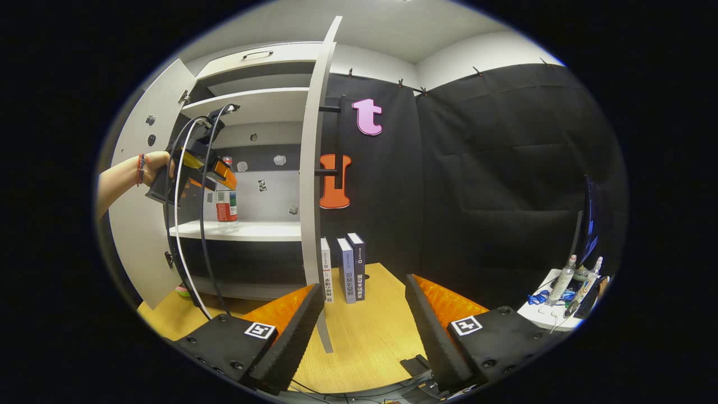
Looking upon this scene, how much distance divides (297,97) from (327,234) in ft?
2.34

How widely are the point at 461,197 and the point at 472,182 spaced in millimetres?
117

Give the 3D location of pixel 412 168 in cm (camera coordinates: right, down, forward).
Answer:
(31.6, -26.2, 101.4)

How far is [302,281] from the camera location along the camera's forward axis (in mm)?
547

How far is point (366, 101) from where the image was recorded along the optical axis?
0.88 meters

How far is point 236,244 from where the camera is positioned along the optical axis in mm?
632

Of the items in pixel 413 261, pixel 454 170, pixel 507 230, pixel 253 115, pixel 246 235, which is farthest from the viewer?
pixel 413 261

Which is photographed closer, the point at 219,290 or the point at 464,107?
the point at 219,290

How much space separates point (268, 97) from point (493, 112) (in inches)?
39.84

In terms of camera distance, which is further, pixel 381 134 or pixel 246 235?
pixel 381 134

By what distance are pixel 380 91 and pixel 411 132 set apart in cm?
36.5

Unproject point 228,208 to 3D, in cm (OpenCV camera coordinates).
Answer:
(-34.1, 0.5, 37.3)

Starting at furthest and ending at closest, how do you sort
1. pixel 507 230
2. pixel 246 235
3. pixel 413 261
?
pixel 413 261, pixel 507 230, pixel 246 235

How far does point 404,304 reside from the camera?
59.9cm

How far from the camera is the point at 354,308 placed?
0.58m

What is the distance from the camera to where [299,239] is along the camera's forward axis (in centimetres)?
40.8

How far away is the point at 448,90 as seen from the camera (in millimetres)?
787

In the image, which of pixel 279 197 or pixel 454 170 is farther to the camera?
pixel 454 170

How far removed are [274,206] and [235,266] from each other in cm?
33.6

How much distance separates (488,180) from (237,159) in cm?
117.2

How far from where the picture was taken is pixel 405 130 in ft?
3.19

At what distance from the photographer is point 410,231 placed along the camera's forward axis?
3.488ft

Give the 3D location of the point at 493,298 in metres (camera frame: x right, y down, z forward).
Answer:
(0.787, 0.612, 0.694)
